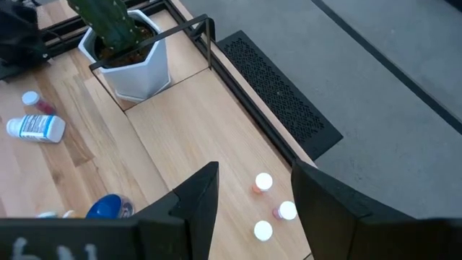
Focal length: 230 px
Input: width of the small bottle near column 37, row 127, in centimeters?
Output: approx. 5.2 cm
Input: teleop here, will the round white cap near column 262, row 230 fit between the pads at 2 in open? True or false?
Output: true
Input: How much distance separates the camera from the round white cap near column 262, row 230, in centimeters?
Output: approx. 33.2 cm
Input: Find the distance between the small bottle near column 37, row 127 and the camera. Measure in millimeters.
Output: approx. 447 mm
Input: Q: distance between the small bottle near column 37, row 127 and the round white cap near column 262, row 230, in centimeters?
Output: approx. 45.9 cm
